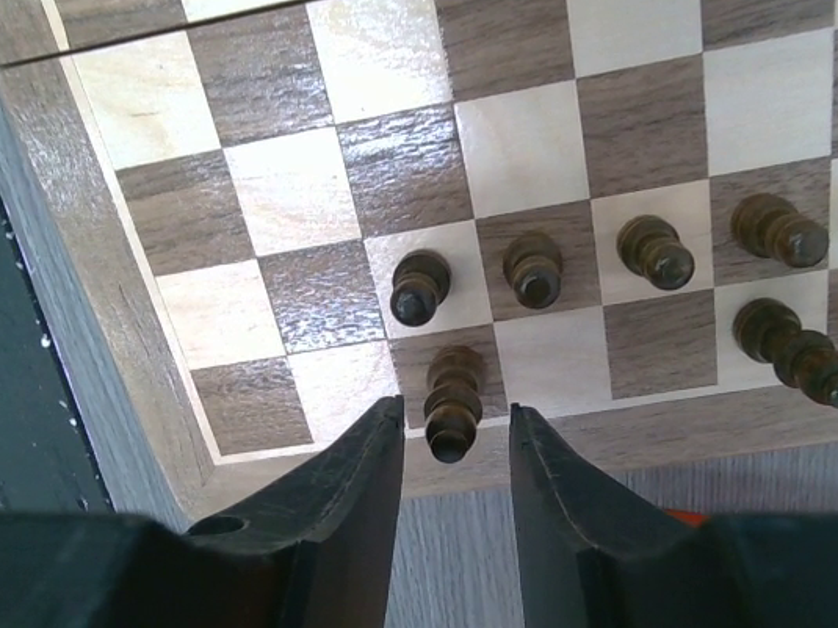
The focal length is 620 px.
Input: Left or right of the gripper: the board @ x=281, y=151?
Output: left
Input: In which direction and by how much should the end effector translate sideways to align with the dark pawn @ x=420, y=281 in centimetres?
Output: left by 0.8
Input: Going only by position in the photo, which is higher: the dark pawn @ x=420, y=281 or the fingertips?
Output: the dark pawn @ x=420, y=281
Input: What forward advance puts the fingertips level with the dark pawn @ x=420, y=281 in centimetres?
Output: 2.1
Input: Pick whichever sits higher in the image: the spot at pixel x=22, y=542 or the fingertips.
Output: the fingertips
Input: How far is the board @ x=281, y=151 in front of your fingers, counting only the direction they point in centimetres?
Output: 5.6
